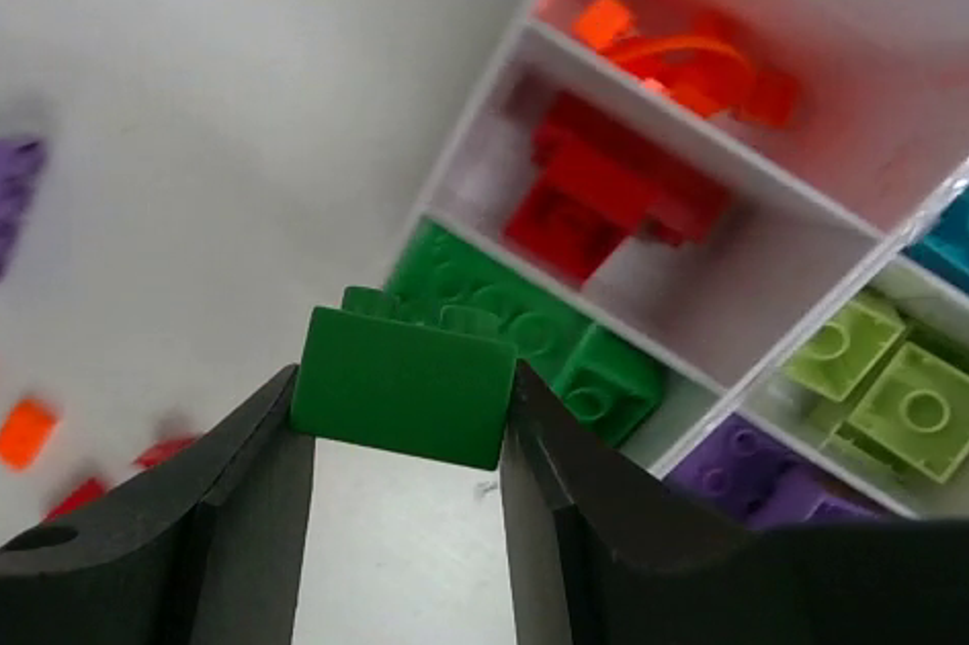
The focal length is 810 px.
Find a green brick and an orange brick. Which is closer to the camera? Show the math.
Green brick: at (384, 381), depth: about 12.0 cm
Orange brick: at (25, 433), depth: about 31.9 cm
Depths: 12.0 < 31.9
Closer to the camera: green brick
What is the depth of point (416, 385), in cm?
12.0
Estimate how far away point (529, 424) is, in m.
0.108
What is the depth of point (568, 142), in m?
0.245
